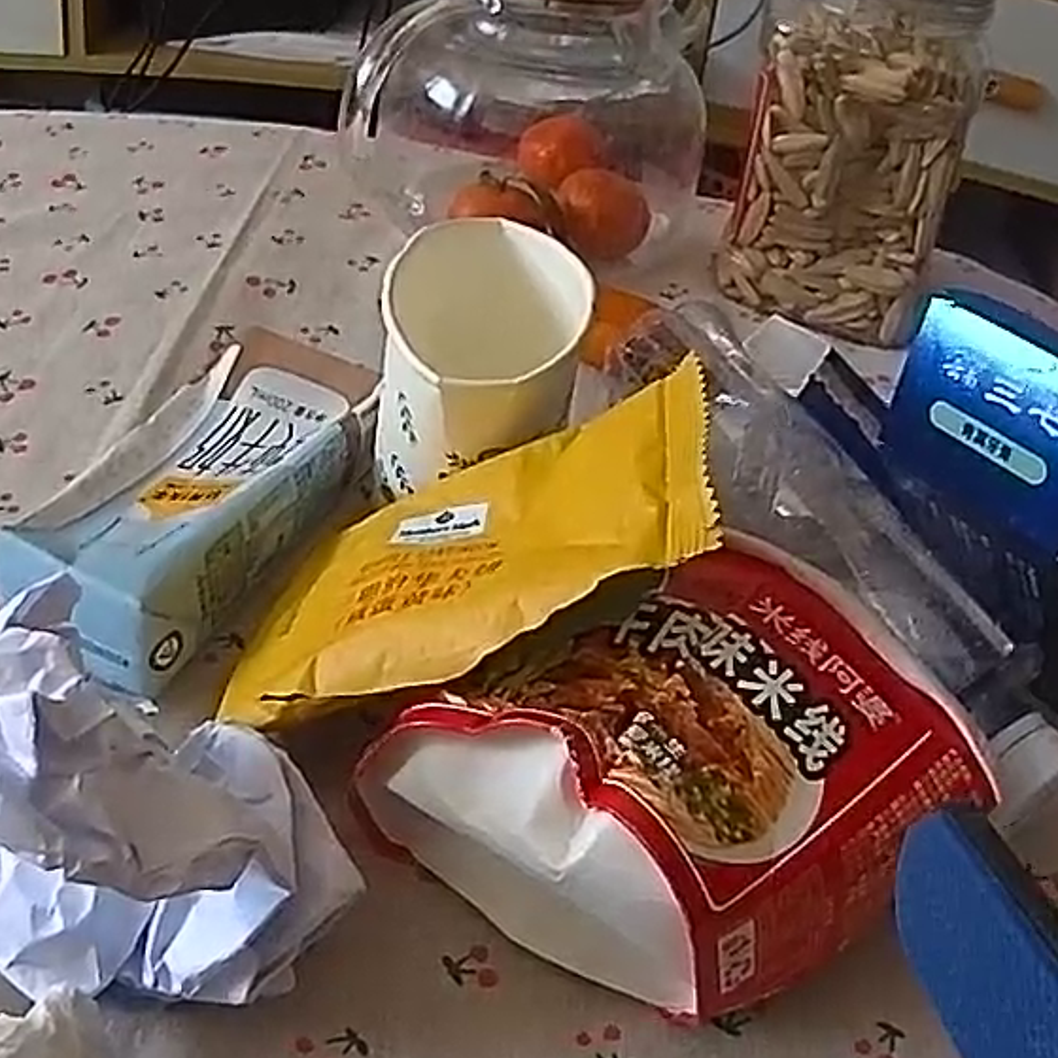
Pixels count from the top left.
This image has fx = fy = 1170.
1. Moving the blue box at (x=1007, y=443) horizontally to reach the paper cup: right or left?
A. right B. left
B.
2. Using the blue box at (x=1007, y=443) as the anchor, say whether the red snack bag at (x=671, y=802) is right or left of it in the image.
A. right B. left
B.
3. Does the paper cup span less than 27 millimetres in width?
A. Yes B. No
B.
4. quick depth q: does the paper cup need to go farther from the cam or closer to the cam to get to the red snack bag at (x=671, y=802)?
A. closer B. farther
A.
5. Hey, the place where the yellow wrapper at (x=399, y=605) is: how would the blue box at (x=1007, y=443) have to move to get there, in the camera's left/right, up/down and forward/back?
A. right by 131 millimetres; up by 34 millimetres; forward by 14 millimetres B. left by 131 millimetres; down by 34 millimetres; forward by 14 millimetres C. right by 131 millimetres; down by 34 millimetres; forward by 14 millimetres D. left by 131 millimetres; up by 34 millimetres; forward by 14 millimetres
B.
6. Taking the red snack bag at (x=671, y=802) as the starting point, is the paper cup up or down in the frame?
A. up B. down
A.
